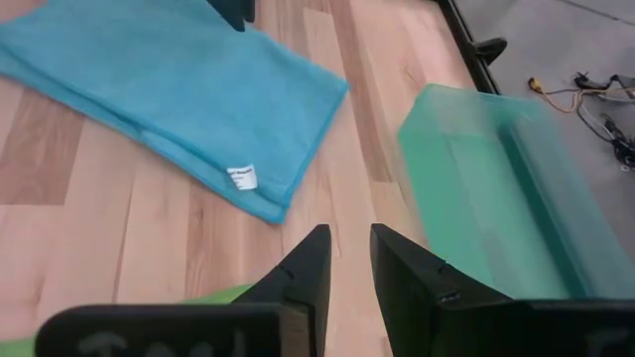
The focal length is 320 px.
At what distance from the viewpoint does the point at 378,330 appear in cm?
27.0

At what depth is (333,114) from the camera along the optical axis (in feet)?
1.212

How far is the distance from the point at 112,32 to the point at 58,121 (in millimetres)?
114

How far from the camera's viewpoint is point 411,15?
21.04 inches

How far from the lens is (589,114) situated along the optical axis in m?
2.442

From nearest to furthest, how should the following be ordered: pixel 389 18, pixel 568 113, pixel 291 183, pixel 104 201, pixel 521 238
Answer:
pixel 104 201 < pixel 291 183 < pixel 521 238 < pixel 389 18 < pixel 568 113

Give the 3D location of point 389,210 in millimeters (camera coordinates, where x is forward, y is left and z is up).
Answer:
(333, -73, -32)

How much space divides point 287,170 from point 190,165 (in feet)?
0.287

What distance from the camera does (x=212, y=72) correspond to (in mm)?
334

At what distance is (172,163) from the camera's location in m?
0.279

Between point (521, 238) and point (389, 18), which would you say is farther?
point (389, 18)

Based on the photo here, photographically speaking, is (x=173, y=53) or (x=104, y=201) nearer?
(x=104, y=201)

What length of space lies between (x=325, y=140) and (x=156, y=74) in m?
0.179

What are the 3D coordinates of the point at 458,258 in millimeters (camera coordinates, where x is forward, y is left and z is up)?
(288, -125, -70)

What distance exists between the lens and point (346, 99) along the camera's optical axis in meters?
0.390

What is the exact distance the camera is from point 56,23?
303mm

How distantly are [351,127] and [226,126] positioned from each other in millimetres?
140

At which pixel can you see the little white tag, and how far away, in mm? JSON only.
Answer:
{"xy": [242, 178], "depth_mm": 287}
